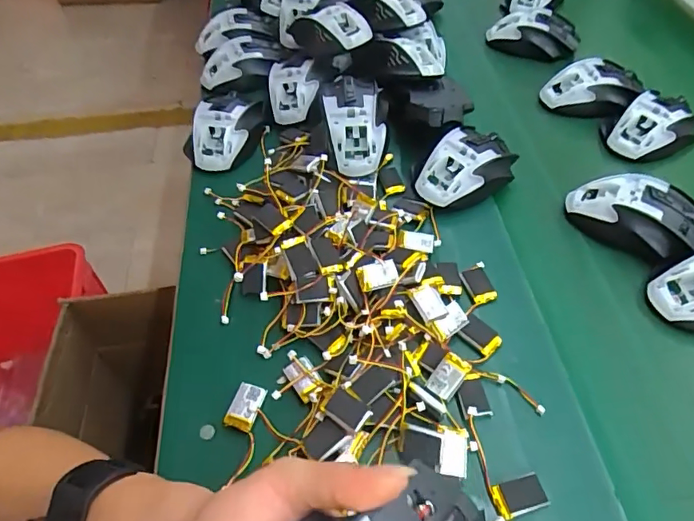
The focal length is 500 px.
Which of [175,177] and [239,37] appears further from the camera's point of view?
[175,177]

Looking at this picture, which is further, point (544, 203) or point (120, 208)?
point (120, 208)

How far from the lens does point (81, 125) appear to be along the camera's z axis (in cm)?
209.5

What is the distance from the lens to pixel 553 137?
0.59 m

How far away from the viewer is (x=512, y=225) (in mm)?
506

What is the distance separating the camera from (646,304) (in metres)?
0.42

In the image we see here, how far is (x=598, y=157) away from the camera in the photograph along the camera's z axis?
54.9 cm

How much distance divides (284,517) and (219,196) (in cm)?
34.0

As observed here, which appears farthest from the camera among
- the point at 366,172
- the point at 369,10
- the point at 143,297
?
the point at 143,297

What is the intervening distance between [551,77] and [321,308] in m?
0.43

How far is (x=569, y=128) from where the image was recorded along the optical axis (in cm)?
58.5

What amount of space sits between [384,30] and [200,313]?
409 mm

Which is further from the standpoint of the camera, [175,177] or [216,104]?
[175,177]

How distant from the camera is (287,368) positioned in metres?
0.37

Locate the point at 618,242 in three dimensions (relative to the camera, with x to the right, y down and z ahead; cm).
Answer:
(24.7, -1.6, 45.0)

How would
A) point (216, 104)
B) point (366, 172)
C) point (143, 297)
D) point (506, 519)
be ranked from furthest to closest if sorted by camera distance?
point (143, 297)
point (216, 104)
point (366, 172)
point (506, 519)

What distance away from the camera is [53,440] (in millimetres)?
344

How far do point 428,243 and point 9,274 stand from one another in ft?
3.13

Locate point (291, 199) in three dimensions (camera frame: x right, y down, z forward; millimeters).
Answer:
(-51, -56, 454)

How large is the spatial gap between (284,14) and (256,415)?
1.729 feet

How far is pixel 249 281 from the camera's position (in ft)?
1.37

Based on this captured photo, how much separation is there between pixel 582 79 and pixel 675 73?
0.30 metres

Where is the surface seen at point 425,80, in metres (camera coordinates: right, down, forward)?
(0.085, -0.196, 0.539)
